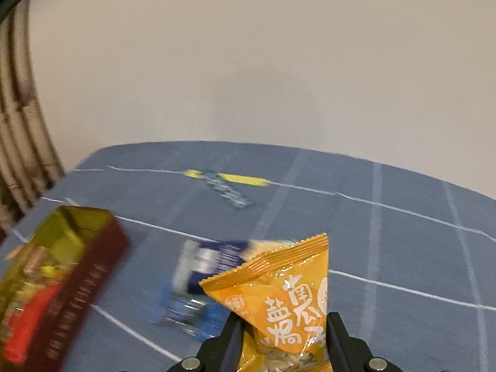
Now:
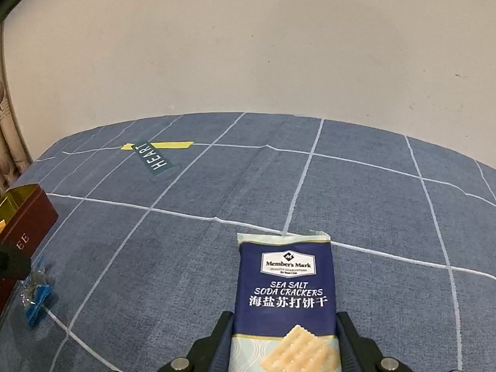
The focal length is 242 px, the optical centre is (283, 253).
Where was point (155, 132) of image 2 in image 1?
[218, 160]
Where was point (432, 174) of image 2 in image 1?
[467, 222]
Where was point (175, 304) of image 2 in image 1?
hidden
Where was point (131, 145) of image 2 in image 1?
[195, 172]
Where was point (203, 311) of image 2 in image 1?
hidden
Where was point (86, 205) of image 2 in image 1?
[166, 235]
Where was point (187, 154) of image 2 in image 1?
[267, 194]
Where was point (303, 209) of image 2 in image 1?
[379, 259]
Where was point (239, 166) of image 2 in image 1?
[319, 213]
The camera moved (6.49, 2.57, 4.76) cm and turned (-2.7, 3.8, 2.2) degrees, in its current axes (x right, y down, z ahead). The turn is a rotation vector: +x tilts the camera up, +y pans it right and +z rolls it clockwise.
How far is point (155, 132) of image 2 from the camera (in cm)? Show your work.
Same point in image 1: (218, 160)
Lens distortion: too large to triangulate
Depth ≈ 31.8 cm
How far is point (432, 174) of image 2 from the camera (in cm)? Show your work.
Same point in image 1: (467, 222)
Lens distortion: too large to triangulate
Depth ≈ 23.3 cm
